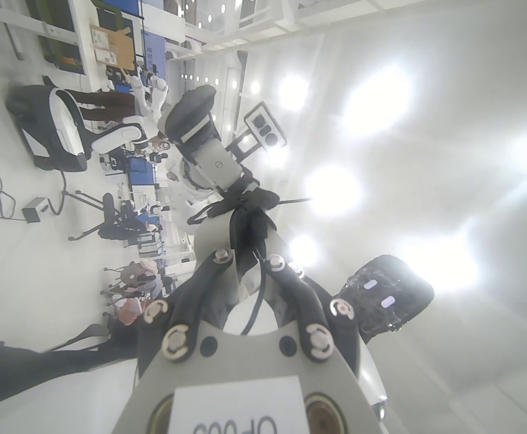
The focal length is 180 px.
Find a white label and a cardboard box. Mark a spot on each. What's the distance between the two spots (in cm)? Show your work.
White label: pixel (269, 406), depth ≈ 4.7 cm
Cardboard box: pixel (114, 47), depth ≈ 150.3 cm
Offset across the image ≈ 183.1 cm
Depth offset = 150.3 − 4.7 = 145.6 cm
Distance = √(offset across the image² + depth offset²) = √(183.1² + 145.6²) = 233.9 cm
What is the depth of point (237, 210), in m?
0.12
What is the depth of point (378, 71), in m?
2.86
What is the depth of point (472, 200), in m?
2.35
